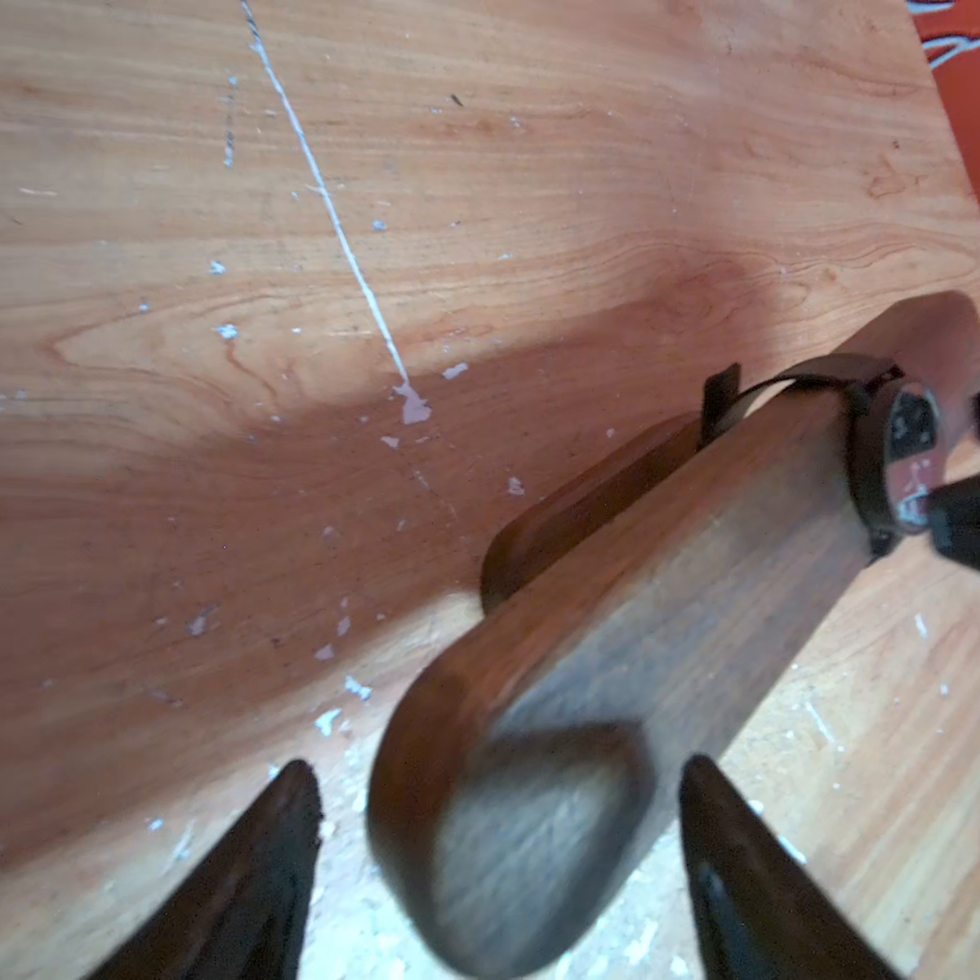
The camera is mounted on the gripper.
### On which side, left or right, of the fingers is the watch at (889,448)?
right

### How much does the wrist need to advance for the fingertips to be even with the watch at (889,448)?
6.3 centimetres

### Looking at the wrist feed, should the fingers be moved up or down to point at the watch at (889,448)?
up

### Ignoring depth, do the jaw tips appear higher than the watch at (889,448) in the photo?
no

